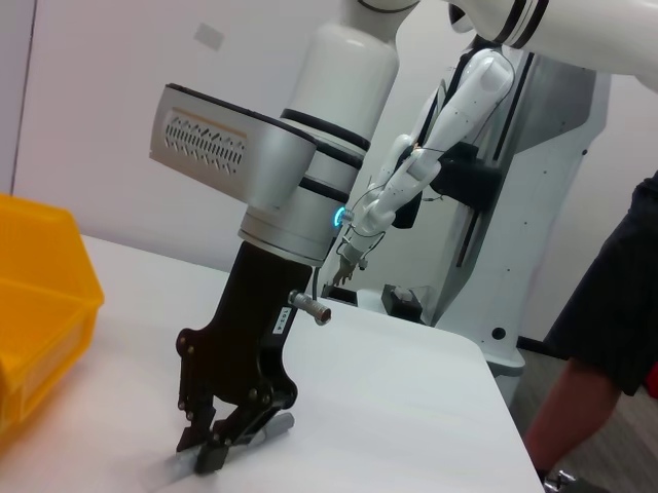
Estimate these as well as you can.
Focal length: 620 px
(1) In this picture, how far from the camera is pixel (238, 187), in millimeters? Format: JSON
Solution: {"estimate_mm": 329}
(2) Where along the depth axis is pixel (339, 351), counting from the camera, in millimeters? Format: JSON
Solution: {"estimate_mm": 635}
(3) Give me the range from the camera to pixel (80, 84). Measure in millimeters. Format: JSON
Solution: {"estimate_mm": 749}
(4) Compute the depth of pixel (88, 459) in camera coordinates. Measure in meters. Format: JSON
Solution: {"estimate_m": 0.393}
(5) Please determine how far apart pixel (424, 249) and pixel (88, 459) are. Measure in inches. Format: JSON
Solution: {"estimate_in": 97.2}
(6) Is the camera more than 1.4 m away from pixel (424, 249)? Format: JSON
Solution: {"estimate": true}
